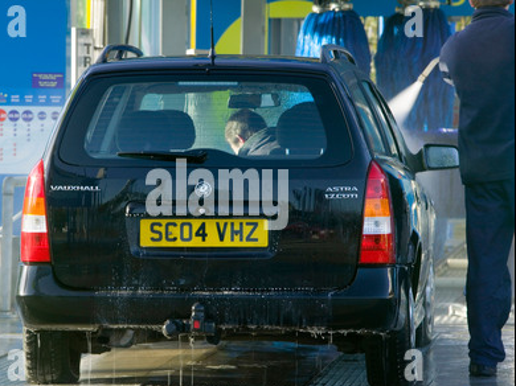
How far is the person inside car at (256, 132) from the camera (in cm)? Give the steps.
Edge pixels: (224, 132), (275, 132)
Physical span ≈ 24.5 cm
Span in pixels = 275 - 224 = 51 px
Focal length ≈ 2930 px
Depth = focal length * physical span / span in pixels = 2930 * 24.5 / 51 = 1407.5 cm
